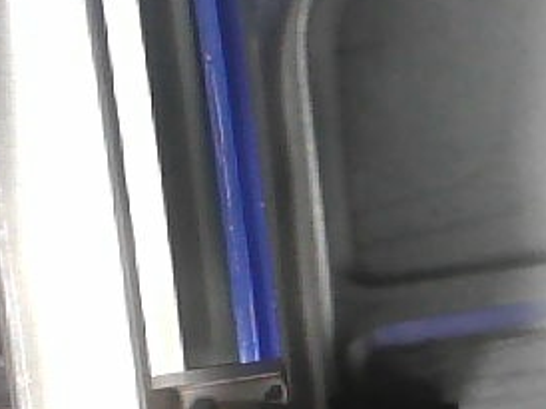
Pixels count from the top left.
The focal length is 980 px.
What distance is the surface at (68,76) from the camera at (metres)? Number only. 0.279
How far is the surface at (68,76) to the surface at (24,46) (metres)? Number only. 0.014
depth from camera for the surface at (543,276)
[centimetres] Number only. 11.8
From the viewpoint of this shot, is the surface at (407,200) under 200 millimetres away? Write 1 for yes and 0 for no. 1
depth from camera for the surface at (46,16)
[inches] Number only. 11.0
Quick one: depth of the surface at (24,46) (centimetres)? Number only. 27.8
